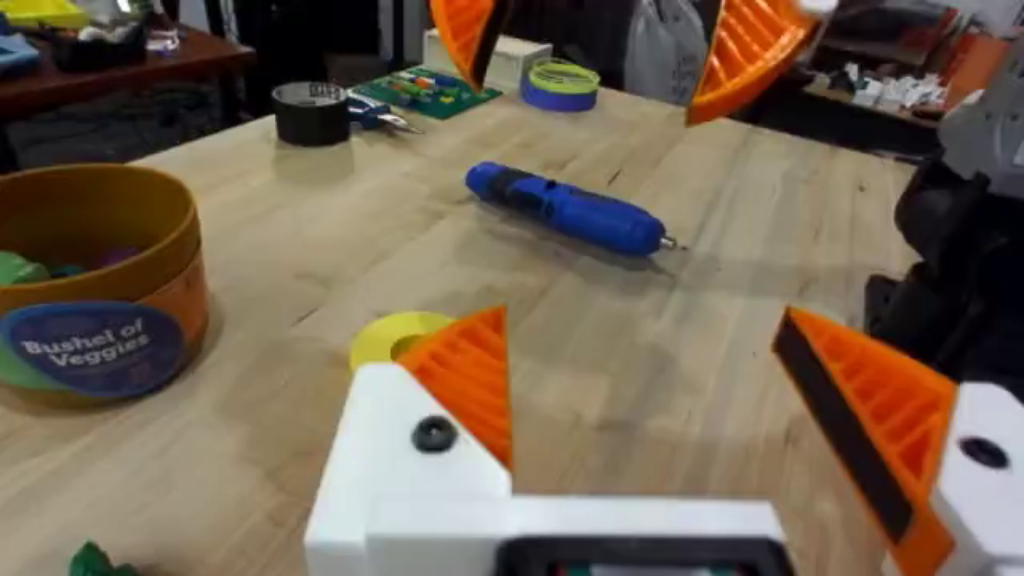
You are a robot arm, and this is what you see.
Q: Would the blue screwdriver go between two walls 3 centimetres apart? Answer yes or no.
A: no
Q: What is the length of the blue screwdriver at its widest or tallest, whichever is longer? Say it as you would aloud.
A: twenty-two centimetres
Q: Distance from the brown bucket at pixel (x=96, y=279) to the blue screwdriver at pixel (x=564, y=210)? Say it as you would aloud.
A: thirty-seven centimetres
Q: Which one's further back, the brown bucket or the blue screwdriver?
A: the blue screwdriver
